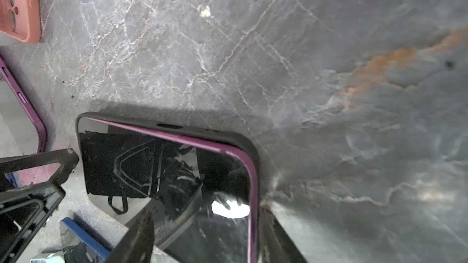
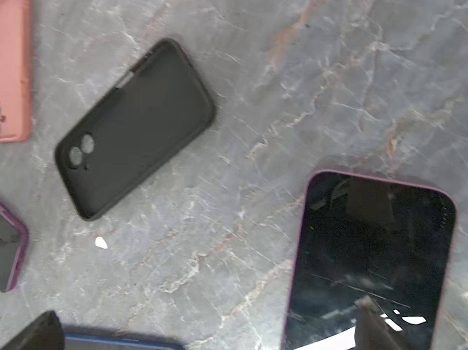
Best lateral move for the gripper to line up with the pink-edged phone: right.
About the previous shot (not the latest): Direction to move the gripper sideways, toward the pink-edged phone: left.
